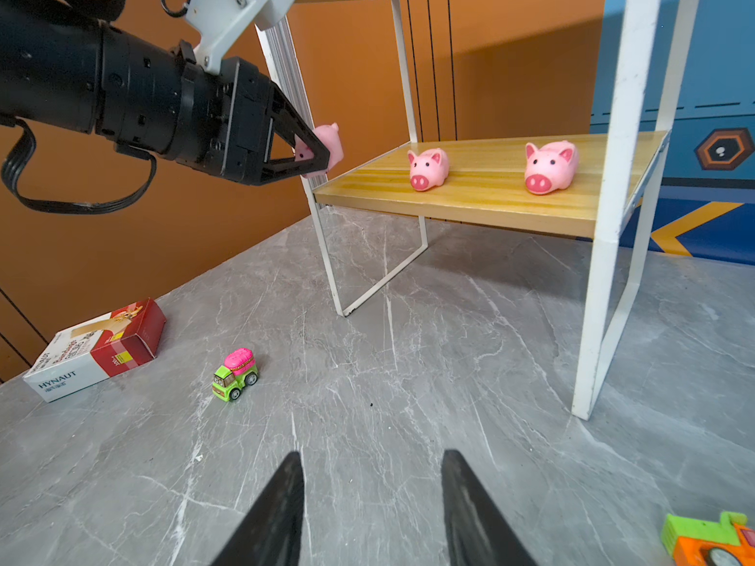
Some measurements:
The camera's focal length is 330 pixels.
Determine if the orange-and-green truck located at (722, 551) is positioned left of the end effector.
[A] No
[B] Yes
A
Determine if the end effector, advanced 5.7 centimeters along its pointing direction, would still be short of the orange-and-green truck located at (722, 551).
[A] No
[B] Yes
A
